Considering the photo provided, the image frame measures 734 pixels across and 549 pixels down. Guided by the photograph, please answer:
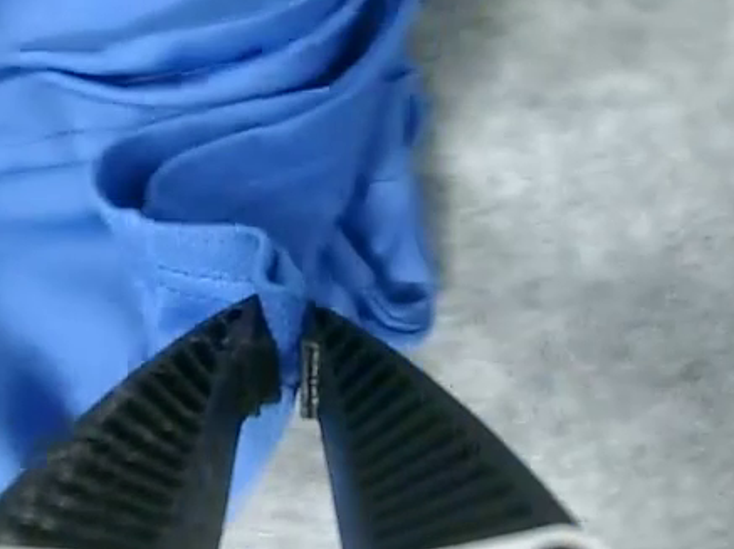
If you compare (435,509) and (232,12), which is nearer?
(435,509)

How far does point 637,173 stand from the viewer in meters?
0.162

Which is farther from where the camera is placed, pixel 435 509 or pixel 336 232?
pixel 336 232

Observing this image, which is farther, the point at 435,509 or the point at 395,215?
the point at 395,215

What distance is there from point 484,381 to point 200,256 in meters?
0.081

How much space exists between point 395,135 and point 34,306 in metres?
0.089

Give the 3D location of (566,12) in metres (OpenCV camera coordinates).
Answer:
(0.039, -0.051, 0.148)

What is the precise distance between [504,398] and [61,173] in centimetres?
11.5

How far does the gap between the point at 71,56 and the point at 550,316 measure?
0.386 ft

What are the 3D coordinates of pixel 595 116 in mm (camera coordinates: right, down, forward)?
(47, -32, 157)

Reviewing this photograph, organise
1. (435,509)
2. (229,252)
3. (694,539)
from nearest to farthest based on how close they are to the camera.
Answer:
(435,509), (229,252), (694,539)

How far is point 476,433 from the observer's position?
10.1cm

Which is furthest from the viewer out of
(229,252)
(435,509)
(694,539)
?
(694,539)

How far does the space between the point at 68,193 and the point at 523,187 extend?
0.098m

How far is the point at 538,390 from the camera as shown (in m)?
0.188

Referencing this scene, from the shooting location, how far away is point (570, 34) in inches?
5.90

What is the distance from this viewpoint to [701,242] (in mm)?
168

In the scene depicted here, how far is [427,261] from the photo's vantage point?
16.1 cm

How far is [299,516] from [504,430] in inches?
2.37

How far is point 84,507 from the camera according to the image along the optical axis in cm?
8.5

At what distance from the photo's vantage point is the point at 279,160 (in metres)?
0.144

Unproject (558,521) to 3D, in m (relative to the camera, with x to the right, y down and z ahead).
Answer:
(0.021, 0.027, 0.087)

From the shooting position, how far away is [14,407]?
6.87 inches
